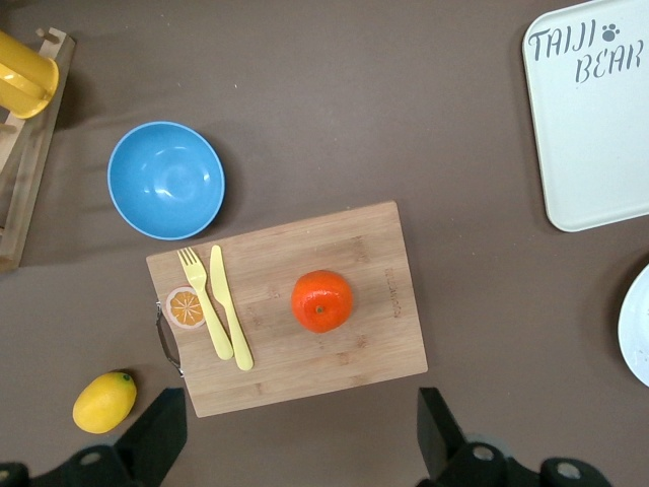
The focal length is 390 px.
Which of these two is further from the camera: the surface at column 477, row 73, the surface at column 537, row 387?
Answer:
surface at column 537, row 387
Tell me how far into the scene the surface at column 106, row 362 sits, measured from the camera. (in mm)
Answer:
547
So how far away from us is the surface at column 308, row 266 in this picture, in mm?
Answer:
507
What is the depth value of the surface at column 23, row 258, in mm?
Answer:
521
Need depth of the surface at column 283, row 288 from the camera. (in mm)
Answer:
513
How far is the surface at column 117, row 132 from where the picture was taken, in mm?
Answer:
491
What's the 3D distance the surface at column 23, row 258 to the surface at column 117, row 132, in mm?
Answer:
215
